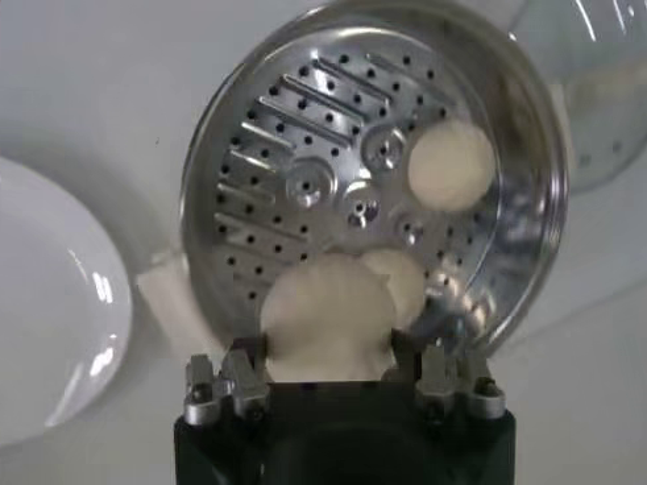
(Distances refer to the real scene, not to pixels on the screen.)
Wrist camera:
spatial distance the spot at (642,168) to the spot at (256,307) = 24.6 in
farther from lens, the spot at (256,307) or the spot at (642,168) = the spot at (642,168)
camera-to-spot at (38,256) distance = 17.6 in
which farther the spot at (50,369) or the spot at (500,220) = the spot at (50,369)
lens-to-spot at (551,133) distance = 12.8 in
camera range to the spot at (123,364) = 20.0 in
